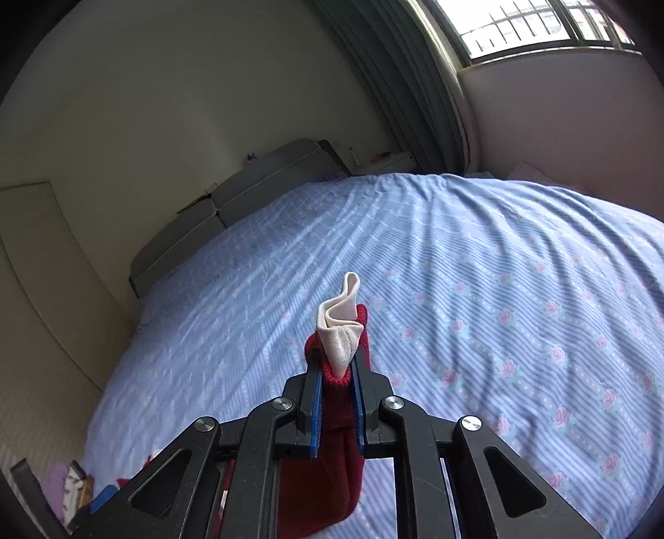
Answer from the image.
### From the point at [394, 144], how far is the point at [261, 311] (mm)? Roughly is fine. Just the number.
2062

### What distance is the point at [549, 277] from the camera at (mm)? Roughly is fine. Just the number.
253

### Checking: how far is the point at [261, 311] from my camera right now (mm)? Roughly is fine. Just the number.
558

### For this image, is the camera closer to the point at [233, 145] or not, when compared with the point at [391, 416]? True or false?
False.

